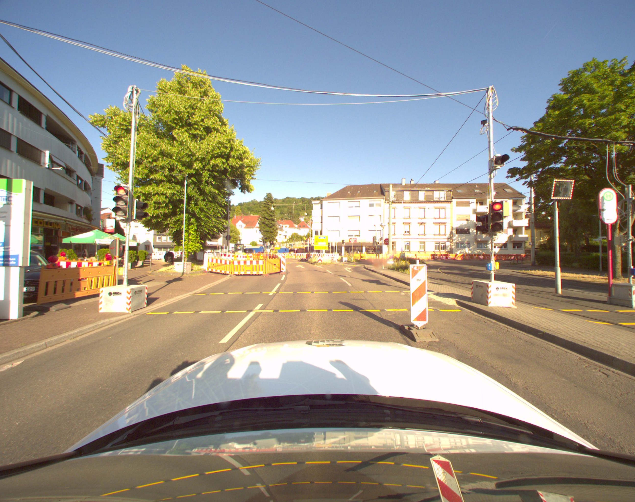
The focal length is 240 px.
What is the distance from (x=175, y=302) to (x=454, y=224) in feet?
165

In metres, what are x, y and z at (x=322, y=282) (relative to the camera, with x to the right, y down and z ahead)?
(0.00, 1.58, 11.61)

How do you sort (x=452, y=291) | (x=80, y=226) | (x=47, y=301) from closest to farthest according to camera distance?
(x=47, y=301) < (x=452, y=291) < (x=80, y=226)

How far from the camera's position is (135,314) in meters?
6.08

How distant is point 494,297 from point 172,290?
11.1m

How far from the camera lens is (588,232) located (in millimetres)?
22923

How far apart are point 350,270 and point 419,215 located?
33.7 m

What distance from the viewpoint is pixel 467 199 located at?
46790 millimetres

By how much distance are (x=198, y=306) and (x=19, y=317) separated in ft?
11.5

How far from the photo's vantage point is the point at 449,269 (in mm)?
21470

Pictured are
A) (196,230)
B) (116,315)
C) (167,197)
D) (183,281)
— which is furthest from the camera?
(196,230)

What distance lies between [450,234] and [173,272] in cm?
4741

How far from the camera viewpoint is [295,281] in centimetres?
1234

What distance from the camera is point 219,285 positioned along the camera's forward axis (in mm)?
11311

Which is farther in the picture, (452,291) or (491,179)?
(452,291)

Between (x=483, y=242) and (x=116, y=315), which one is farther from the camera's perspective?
(x=483, y=242)

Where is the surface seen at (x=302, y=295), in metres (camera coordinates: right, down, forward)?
(-0.67, 1.59, 8.31)

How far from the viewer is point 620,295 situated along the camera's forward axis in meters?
7.32

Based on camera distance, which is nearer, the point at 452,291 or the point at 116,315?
the point at 116,315

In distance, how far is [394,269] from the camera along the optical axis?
17745 millimetres

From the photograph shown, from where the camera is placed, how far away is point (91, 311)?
6.14 meters

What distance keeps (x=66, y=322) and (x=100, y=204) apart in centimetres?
3675

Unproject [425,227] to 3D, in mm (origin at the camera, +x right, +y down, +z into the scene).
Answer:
(20523, -4313, 47187)
